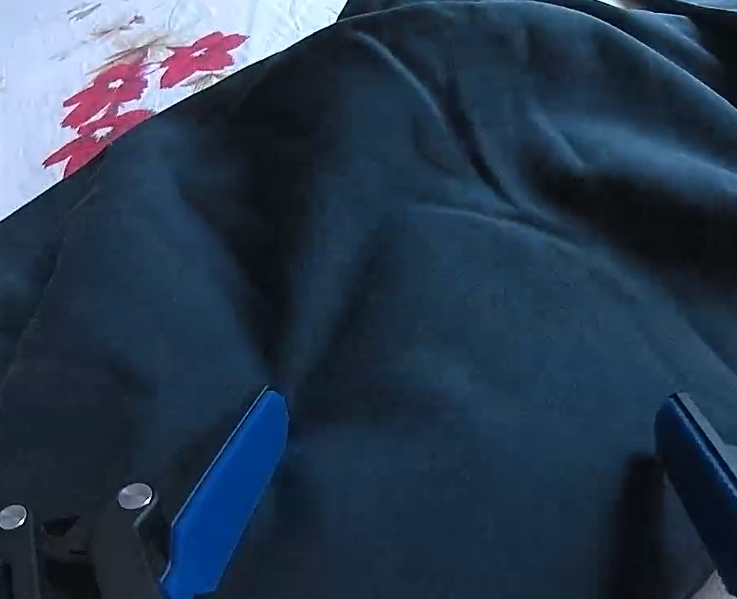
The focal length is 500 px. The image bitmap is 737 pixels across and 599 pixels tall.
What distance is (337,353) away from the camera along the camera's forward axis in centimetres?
13.0

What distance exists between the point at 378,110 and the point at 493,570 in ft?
0.450

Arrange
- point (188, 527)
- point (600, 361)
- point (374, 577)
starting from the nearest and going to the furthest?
point (188, 527)
point (374, 577)
point (600, 361)

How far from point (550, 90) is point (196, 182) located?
130 millimetres

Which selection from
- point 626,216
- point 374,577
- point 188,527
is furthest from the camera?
point 626,216

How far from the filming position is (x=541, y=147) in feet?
0.511

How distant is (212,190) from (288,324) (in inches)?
2.13

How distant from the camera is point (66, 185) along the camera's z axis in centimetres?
15.8

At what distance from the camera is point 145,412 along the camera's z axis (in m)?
0.115

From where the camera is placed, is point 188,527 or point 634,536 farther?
point 634,536

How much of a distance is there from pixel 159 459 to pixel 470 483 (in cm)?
7.5

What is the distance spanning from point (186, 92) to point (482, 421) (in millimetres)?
209

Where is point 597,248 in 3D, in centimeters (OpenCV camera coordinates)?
(7.3, -1.6, 14.6)

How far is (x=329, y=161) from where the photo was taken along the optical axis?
0.149 metres

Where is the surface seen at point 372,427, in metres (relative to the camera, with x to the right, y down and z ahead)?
(0.000, 0.031, 0.118)

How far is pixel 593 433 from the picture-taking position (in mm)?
114

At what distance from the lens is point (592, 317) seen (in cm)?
13.4

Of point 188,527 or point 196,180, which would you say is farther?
point 196,180

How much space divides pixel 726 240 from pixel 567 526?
0.114 metres

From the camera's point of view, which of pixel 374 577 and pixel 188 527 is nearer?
pixel 188 527

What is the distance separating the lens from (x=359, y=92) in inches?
6.07

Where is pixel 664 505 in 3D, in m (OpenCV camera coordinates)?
(0.071, 0.054, 0.101)

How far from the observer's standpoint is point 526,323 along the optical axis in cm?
13.1
